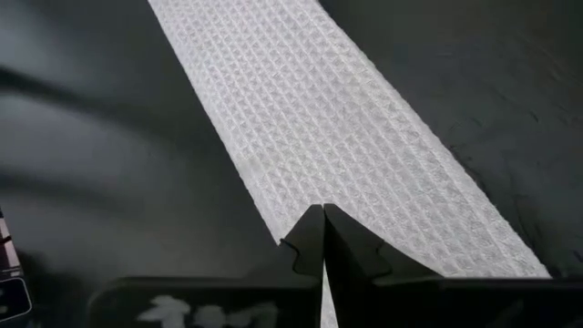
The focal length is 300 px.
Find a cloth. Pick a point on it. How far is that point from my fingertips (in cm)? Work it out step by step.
Where the fingertips would meet: pixel (321, 216), depth ≈ 10.9 cm
Cloth: pixel (329, 140), depth ≈ 16.0 cm
Forward = object depth - fingertip depth = 16.0 - 10.9 = 5.1 cm
Right of the fingertips ≈ 0.9 cm
Down from the fingertips ≈ -3.2 cm
Total distance = sqrt(forward^2 + right^2 + down^2) = sqrt(5.1^2 + 0.9^2 + (-3.2)^2) = 6.1 cm
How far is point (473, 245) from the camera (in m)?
0.125
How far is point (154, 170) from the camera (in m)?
0.233
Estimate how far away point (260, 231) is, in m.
0.183
